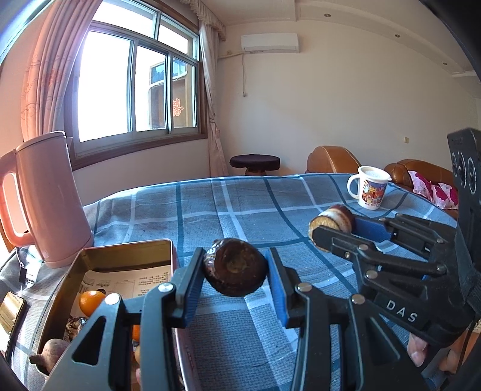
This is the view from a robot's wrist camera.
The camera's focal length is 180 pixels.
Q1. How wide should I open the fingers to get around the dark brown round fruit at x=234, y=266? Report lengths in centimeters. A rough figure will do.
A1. 4

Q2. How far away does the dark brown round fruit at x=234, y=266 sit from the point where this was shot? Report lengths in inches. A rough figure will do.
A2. 4

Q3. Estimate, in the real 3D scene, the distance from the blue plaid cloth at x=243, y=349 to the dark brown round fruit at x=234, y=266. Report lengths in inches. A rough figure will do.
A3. 4

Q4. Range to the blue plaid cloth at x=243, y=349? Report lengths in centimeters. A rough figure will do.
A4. 13

